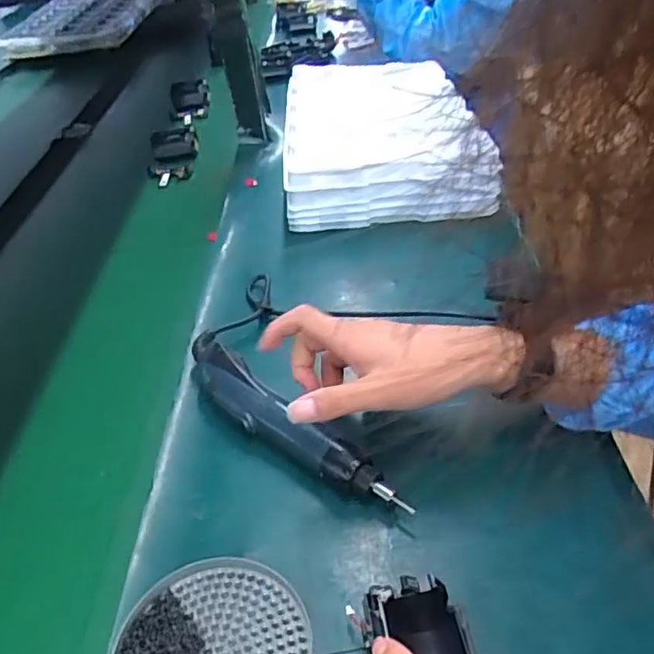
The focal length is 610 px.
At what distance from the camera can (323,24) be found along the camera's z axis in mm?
1301

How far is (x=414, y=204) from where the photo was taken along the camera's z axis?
0.70 meters

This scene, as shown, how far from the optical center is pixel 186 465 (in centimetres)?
46.8

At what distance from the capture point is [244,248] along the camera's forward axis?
0.70 metres

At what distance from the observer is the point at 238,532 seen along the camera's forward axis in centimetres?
43.3

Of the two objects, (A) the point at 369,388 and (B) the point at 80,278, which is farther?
(B) the point at 80,278

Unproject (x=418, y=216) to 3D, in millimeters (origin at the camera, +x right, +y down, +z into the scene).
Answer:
(105, -127, 702)

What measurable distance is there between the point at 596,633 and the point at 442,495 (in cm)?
12.5

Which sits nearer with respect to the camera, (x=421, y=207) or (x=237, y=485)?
(x=237, y=485)

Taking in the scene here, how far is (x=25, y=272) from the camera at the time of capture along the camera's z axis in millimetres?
815

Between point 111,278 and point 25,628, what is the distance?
0.39 meters

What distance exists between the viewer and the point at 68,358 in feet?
1.96

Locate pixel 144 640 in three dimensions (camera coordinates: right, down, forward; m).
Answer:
(-0.108, 0.185, 0.357)

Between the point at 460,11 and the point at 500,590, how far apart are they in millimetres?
862

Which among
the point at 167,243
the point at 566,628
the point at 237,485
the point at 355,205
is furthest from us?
the point at 167,243

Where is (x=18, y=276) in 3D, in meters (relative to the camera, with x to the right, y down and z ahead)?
(-0.404, -0.066, 0.794)

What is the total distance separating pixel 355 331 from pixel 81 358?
30.6 centimetres

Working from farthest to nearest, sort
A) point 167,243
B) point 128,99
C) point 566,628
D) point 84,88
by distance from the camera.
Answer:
point 84,88
point 128,99
point 167,243
point 566,628

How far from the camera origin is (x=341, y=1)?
142.9 cm

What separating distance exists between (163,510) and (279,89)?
86.5 cm

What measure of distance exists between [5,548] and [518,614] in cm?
37.1

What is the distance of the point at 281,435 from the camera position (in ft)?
1.53

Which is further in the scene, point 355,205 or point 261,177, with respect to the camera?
point 261,177
